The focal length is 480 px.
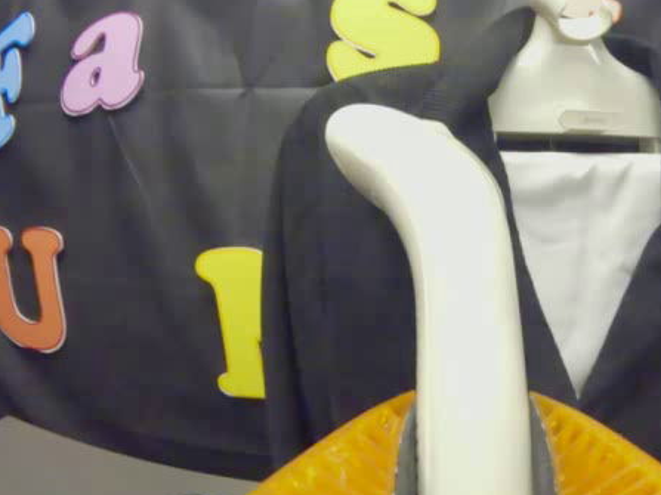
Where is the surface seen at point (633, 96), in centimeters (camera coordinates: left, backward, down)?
(-21.4, -27.7, -12.6)

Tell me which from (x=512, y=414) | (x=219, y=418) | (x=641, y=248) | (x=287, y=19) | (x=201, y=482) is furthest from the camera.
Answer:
(x=219, y=418)

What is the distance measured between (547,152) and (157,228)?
68.7 centimetres

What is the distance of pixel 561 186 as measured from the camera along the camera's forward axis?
0.275 meters

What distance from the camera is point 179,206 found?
79.1 cm

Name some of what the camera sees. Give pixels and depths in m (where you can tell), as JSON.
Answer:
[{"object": "pale hanger stand", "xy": [570, 76]}, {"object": "cream garment steamer wand", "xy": [454, 313]}, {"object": "white board", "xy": [592, 238], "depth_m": 0.270}]

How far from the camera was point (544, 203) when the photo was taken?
27.8cm

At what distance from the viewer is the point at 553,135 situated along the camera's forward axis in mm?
287

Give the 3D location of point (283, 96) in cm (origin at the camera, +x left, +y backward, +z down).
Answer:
(9.0, -75.6, -27.9)

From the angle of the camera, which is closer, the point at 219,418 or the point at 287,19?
the point at 287,19

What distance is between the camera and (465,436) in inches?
4.04

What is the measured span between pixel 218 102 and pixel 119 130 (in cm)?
20.8

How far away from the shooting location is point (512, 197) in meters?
0.283

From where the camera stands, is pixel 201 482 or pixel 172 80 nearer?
pixel 201 482

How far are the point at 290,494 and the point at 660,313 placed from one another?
0.844ft

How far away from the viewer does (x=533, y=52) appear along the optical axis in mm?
297

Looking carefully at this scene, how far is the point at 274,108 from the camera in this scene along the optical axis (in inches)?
29.90

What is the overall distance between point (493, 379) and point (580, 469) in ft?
0.113
